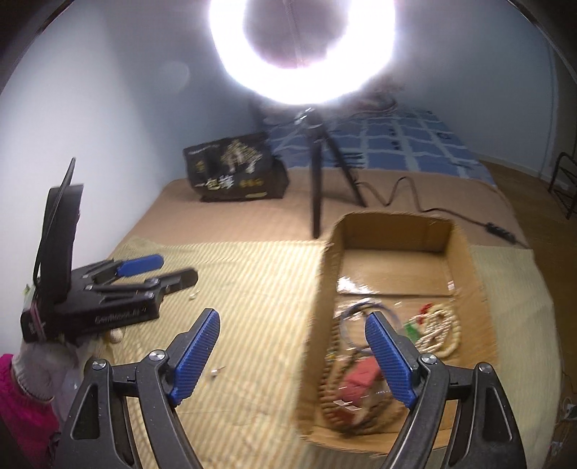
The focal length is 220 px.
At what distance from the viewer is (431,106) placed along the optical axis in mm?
1024

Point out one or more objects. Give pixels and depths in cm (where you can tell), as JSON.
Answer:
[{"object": "red bracelet", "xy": [360, 378]}, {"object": "cardboard box", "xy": [324, 288], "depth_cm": 22.7}]

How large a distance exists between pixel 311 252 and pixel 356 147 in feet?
1.600

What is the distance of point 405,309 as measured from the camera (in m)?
0.232

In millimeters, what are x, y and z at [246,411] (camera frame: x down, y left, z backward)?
(173, 47, -190)

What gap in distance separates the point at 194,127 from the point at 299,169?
501 mm

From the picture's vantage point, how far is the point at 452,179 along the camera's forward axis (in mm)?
405

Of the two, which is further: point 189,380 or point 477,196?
point 477,196

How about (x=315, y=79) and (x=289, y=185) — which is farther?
(x=289, y=185)

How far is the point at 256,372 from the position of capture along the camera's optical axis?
0.732 ft

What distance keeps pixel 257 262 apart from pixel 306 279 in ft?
0.284

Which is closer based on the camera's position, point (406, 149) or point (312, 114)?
point (312, 114)

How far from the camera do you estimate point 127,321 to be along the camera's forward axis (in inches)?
4.53

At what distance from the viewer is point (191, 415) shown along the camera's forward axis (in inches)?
7.49

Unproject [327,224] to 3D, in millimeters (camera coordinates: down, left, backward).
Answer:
(-45, -65, -381)

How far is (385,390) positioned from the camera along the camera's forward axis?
0.169 meters

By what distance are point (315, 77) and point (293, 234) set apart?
0.828 ft

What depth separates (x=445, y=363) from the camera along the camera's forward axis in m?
0.170
